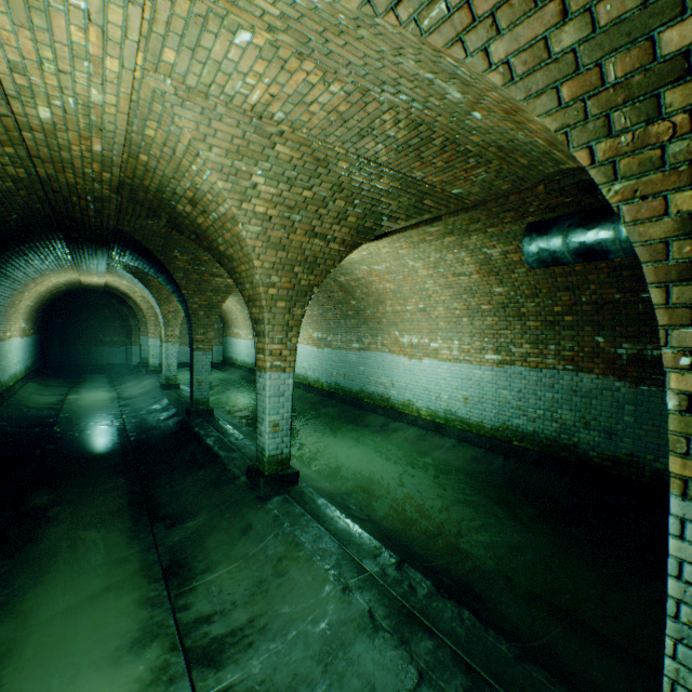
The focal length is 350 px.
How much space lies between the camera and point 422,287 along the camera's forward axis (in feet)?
28.0

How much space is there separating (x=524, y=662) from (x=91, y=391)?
17.5 m

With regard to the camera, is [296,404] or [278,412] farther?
[296,404]

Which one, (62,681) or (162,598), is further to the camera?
(162,598)

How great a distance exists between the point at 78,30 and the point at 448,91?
7.79 ft

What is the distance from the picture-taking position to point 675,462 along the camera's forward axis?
1520 mm

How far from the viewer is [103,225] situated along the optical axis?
6277 mm

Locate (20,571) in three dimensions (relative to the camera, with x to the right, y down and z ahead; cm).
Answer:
(-385, 266, 409)

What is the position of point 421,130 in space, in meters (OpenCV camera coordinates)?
(0.70, -2.01, 3.23)

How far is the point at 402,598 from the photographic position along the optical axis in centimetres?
324

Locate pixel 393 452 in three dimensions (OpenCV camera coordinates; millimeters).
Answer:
(1119, 2535, 8234)

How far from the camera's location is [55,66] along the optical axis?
2418 mm

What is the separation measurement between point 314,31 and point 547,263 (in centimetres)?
368

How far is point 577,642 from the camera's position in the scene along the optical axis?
321 centimetres

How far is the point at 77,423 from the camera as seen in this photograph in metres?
10.2

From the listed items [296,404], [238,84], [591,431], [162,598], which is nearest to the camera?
[238,84]

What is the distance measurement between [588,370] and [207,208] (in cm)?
668

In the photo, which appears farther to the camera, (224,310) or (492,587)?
(224,310)

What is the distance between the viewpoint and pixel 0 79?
257 centimetres

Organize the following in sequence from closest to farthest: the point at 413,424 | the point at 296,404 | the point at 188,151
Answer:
the point at 188,151
the point at 413,424
the point at 296,404

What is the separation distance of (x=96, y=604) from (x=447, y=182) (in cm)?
618

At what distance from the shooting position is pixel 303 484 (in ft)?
18.2

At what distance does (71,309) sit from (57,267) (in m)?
10.7
